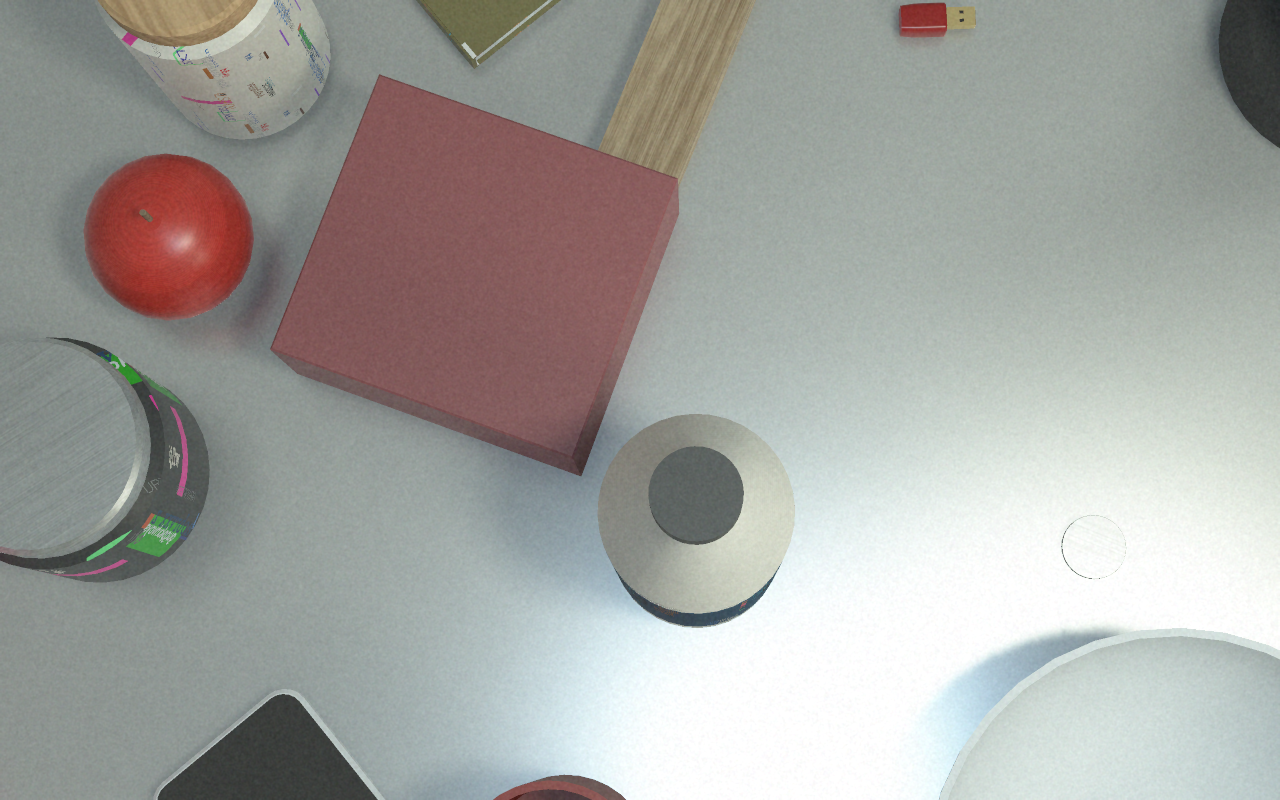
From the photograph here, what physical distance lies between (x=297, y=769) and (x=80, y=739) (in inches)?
3.52

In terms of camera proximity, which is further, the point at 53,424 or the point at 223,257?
the point at 223,257

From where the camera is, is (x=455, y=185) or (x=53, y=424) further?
(x=455, y=185)

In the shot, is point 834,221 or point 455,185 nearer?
point 455,185

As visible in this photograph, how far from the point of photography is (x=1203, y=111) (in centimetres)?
85.9

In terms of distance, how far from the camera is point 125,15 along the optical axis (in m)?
0.74

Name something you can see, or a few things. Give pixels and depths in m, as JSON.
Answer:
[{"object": "bottle", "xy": [696, 518], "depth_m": 0.656}, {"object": "jar", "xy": [93, 463], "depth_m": 0.750}]

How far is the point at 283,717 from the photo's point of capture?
0.82m

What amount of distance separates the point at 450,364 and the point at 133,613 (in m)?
0.17

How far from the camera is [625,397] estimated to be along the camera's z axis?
0.85 m

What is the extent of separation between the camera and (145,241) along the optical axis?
801mm

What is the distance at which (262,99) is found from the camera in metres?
0.82

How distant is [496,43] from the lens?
0.87 metres

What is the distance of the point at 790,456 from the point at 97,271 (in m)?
0.28

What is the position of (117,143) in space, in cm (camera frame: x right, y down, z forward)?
(-21.7, -10.6, 87.0)

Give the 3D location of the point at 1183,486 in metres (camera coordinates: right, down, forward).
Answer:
(0.217, 0.034, 0.836)

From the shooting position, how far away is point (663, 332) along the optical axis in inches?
33.51

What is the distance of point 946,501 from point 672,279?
0.467ft
